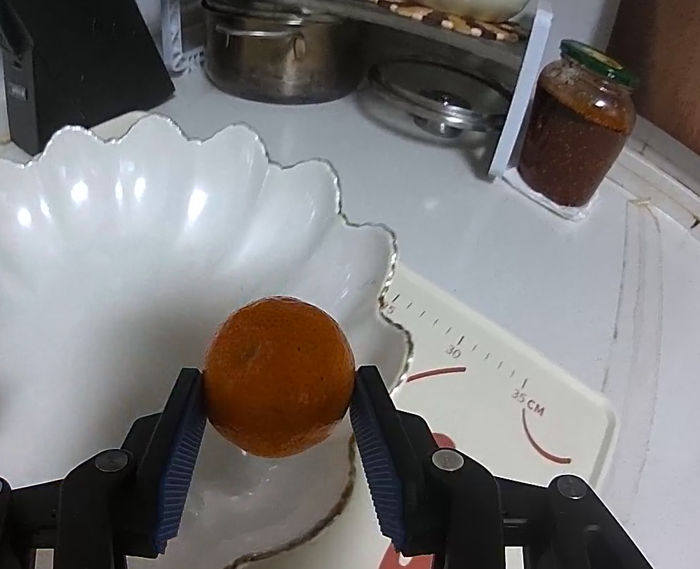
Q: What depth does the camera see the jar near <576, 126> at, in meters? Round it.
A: about 0.33 meters
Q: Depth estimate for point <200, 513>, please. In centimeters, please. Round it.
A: about 16 centimeters
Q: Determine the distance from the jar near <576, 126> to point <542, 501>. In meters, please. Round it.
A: about 0.35 meters
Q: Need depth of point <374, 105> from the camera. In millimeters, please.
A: about 473 millimeters
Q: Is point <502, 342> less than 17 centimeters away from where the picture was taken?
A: no
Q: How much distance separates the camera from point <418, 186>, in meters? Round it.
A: about 0.37 meters
